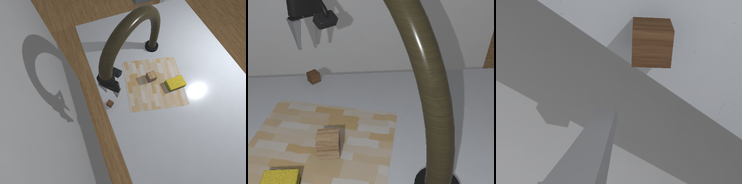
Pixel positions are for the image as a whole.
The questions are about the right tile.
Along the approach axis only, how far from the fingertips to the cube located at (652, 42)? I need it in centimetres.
Approximately 9.9 cm.

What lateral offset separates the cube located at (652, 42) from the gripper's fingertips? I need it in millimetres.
14 mm to the left to line up with the cube located at (652, 42).

